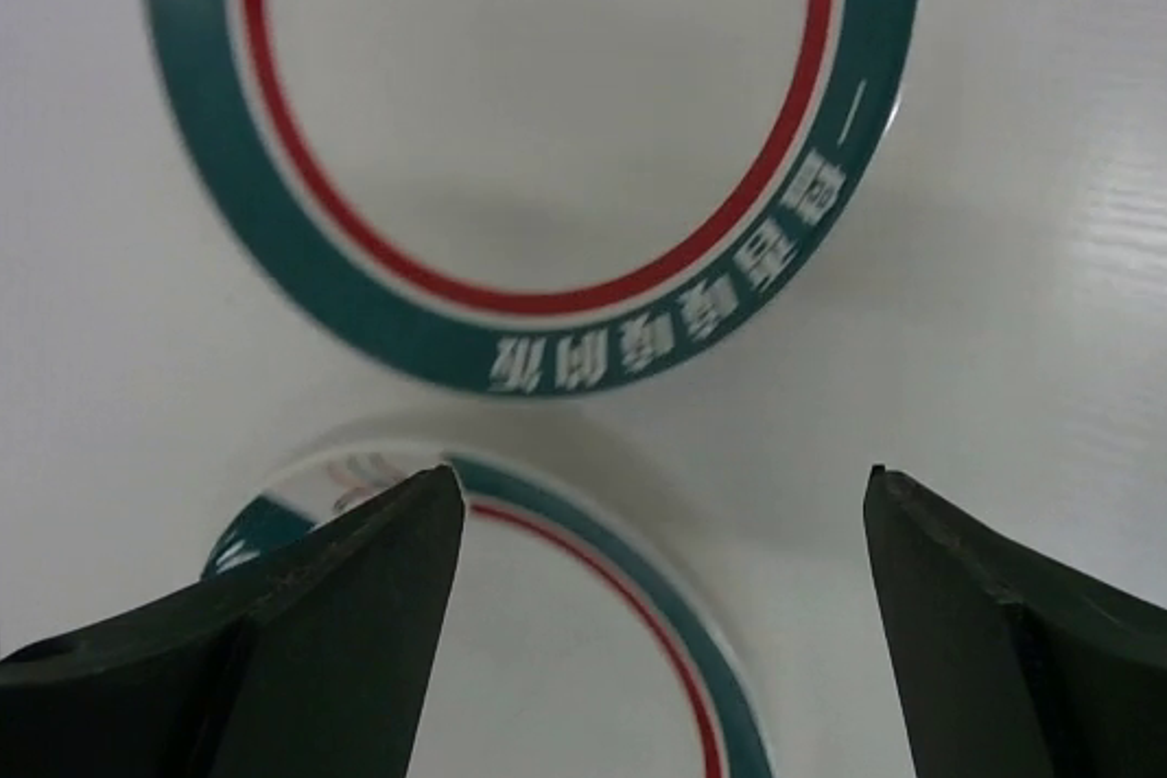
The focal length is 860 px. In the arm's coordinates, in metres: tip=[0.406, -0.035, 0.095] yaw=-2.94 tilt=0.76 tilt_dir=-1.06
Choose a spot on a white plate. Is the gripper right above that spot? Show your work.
White plate: at (529, 114)
Spot straight below the gripper: (751, 409)
Gap right in the picture: about -0.058 m
Gap up in the picture: about 0.075 m
Picture right, in the arm's axes = (cos(yaw), sin(yaw)) = (cos(-2.94), sin(-2.94)) = (-0.980, -0.200)
Picture up, in the arm's axes = (-sin(yaw), cos(yaw)) = (0.200, -0.980)
Move = gap right * picture right + gap up * picture up = -0.058 * (-0.980, -0.200) + 0.075 * (0.200, -0.980) = (0.072, -0.062) m
New position = tip + move = (0.406, -0.035) + (0.072, -0.062) = (0.478, -0.097) m
Distance to move = sqrt(0.072^2 + (-0.062)^2) = 0.095 m
Lined up (within 0.02 m)? 0.095 >= 0.02, so no
